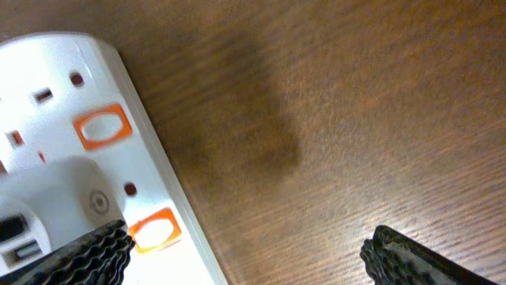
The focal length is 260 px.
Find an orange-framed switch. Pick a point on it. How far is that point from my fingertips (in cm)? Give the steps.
Where the fingertips would meet: at (250, 235), depth ≈ 9.5 cm
Orange-framed switch: at (160, 222), depth ≈ 12.1 cm
Ahead = object depth - fingertip depth = 12.1 - 9.5 = 2.6 cm
Right of the fingertips ≈ -4.2 cm
Down from the fingertips ≈ 0.3 cm
Distance = sqrt(ahead^2 + right^2 + down^2) = sqrt(2.6^2 + (-4.2)^2 + 0.3^2) = 4.9 cm
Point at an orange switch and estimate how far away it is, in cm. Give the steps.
Location: (103, 127)
Opposite edges: (79, 137), (126, 118)
Span in pixels = sqrt((126 - 79)^2 + (137 - 118)^2) = 51 px
Actual span ≈ 2.2 cm
Distance = focal length * actual span / span in pixels = 260 * 2.2 / 51 = 11.2 cm
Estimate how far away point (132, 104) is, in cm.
12.5
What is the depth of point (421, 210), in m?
0.14
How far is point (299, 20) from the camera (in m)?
0.13
